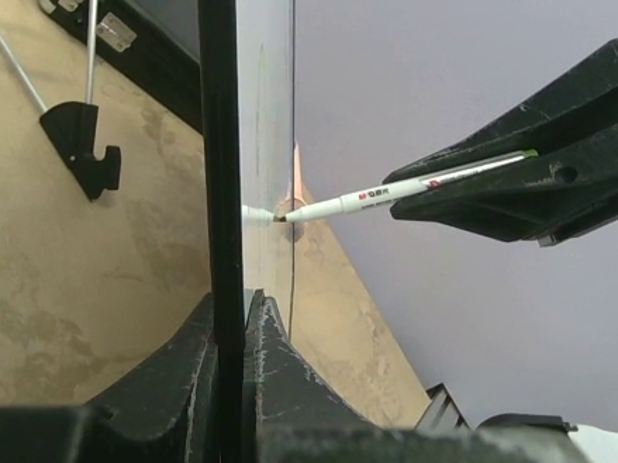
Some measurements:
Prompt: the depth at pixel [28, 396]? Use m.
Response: 0.262 metres

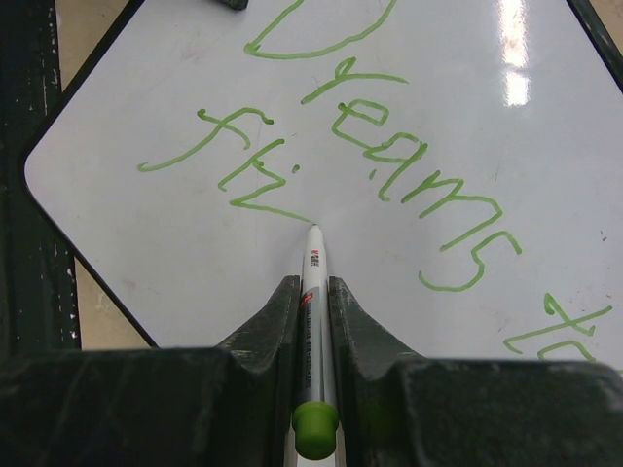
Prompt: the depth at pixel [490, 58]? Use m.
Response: 0.151 metres

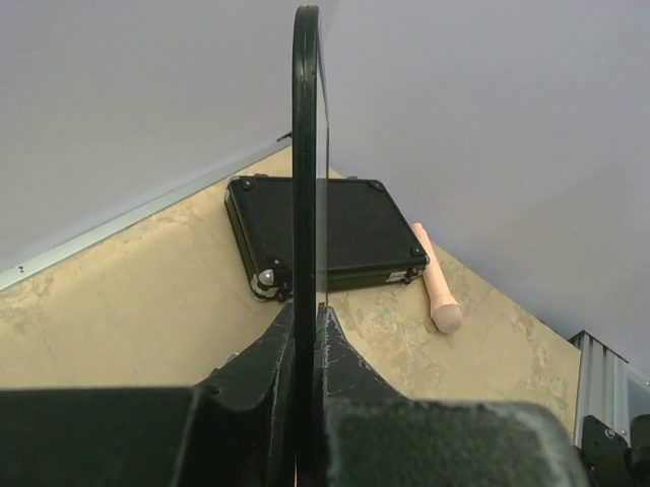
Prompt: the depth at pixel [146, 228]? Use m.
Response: 0.566 metres

